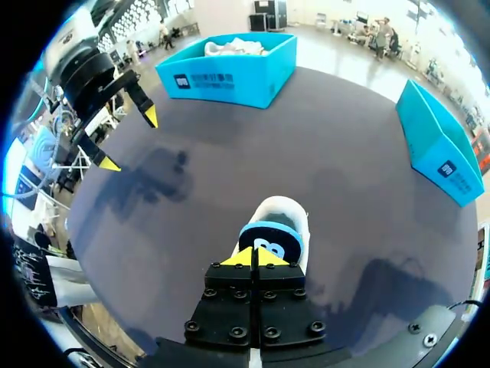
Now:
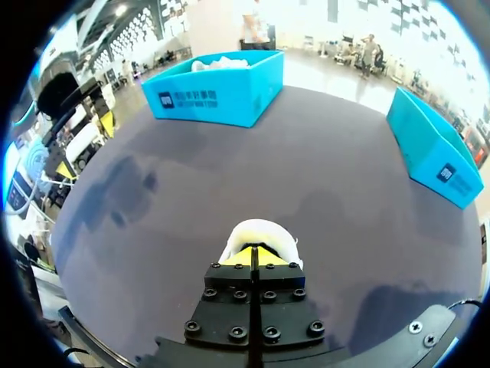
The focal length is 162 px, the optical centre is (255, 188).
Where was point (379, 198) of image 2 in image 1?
[382, 183]
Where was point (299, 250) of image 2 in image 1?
[308, 223]
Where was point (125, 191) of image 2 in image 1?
[145, 170]
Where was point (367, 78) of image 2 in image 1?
[380, 60]
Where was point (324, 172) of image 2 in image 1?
[333, 155]
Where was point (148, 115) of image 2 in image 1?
[162, 95]
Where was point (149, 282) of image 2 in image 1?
[173, 254]
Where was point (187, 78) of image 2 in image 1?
[204, 62]
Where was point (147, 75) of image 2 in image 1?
[153, 53]
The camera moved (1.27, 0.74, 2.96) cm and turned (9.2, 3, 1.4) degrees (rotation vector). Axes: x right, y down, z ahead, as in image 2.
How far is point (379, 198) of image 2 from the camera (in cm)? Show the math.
Match in image 1: (382, 183)
Lens distortion: too large to triangulate
Depth ≈ 23.4 cm
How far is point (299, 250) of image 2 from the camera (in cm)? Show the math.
Match in image 1: (308, 223)
Lens distortion: too large to triangulate
Depth ≈ 20.0 cm
